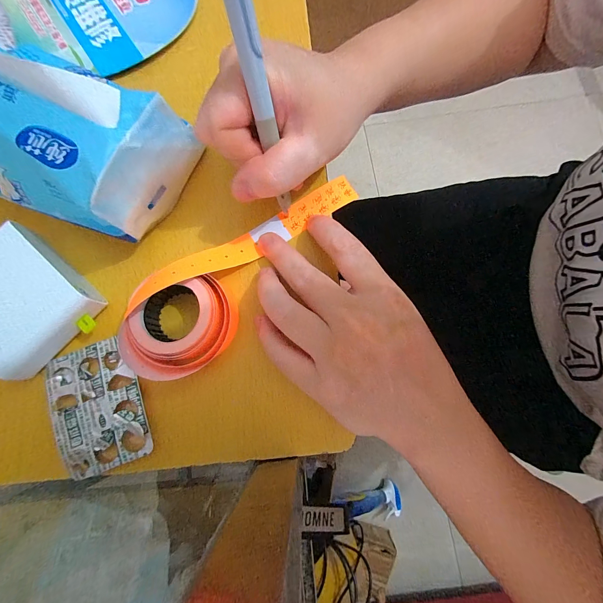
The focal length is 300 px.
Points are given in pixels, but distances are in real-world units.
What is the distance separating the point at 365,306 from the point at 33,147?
0.19 metres

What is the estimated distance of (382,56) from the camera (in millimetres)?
193

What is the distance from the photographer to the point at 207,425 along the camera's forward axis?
193mm

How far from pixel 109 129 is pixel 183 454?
7.44 inches

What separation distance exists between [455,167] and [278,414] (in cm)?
113.5

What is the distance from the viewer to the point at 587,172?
0.773 ft

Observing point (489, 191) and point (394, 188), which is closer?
point (489, 191)

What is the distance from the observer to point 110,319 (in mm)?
205

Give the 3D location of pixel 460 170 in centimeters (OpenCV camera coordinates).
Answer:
(54.4, -44.9, 103.9)

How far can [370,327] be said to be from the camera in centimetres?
16.5

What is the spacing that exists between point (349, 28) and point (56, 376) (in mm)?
1208

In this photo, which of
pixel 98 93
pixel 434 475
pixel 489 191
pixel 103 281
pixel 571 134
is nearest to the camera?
pixel 98 93

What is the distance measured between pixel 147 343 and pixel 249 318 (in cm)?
6.3

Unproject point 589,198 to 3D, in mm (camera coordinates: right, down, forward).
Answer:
(217, -77, 228)

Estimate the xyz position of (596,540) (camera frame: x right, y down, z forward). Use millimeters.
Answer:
(200, 162, 205)

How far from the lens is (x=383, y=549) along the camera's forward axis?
29.61 inches

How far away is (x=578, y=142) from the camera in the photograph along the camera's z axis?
918 mm

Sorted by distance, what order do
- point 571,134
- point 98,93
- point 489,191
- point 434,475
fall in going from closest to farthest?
point 98,93, point 434,475, point 489,191, point 571,134

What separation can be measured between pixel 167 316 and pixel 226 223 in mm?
77

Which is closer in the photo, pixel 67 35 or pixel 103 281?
pixel 103 281

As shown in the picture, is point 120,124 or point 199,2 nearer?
point 120,124

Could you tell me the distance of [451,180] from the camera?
3.463 feet

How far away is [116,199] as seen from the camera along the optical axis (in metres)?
0.17
